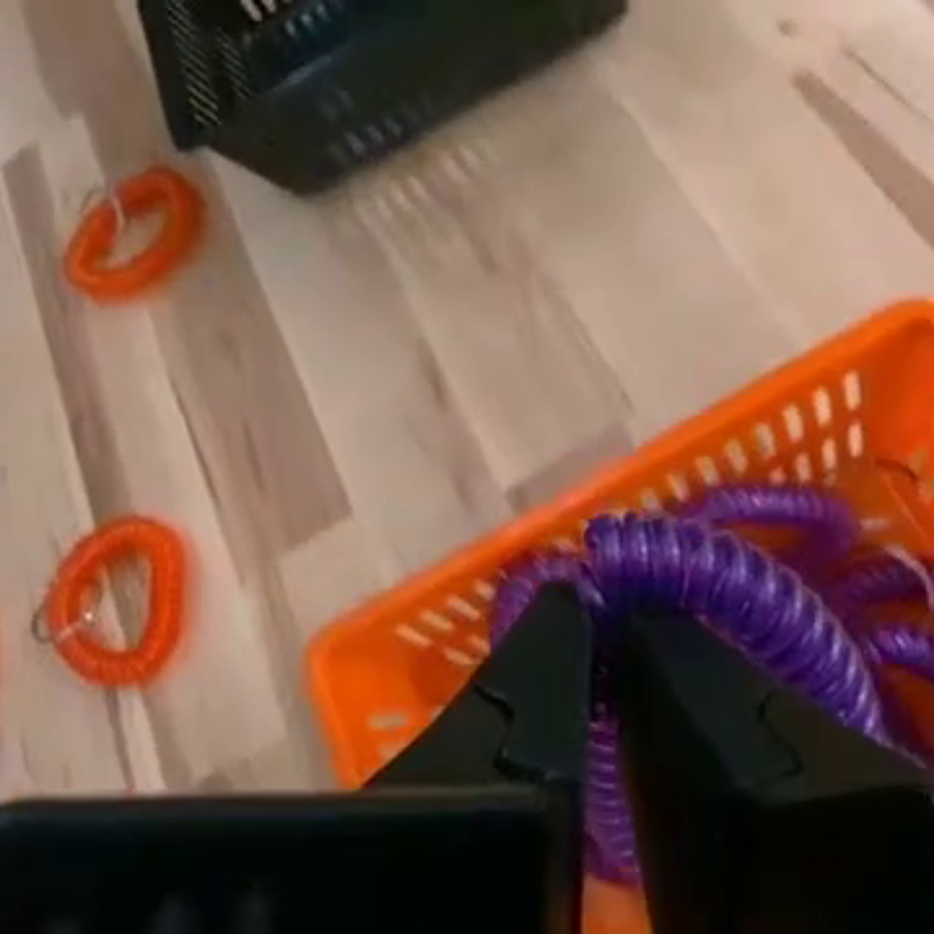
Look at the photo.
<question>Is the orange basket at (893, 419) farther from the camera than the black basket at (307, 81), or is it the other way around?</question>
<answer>The black basket, it's more distant.</answer>
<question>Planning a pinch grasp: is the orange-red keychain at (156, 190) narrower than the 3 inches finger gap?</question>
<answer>yes</answer>
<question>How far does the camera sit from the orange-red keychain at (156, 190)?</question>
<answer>It's 12.6 inches away.</answer>
